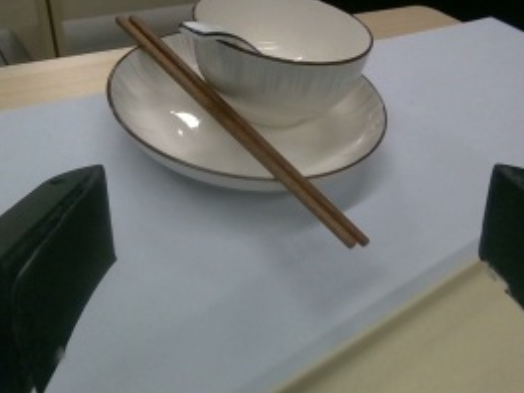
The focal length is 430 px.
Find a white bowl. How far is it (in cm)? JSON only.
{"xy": [284, 82], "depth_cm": 23.6}
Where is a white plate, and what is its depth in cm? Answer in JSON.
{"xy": [326, 143], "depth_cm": 28.5}
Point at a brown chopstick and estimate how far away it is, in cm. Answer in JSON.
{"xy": [272, 161], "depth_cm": 21.8}
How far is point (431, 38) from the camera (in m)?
0.472
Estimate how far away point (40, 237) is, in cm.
6.7
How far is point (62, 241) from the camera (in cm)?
7.2
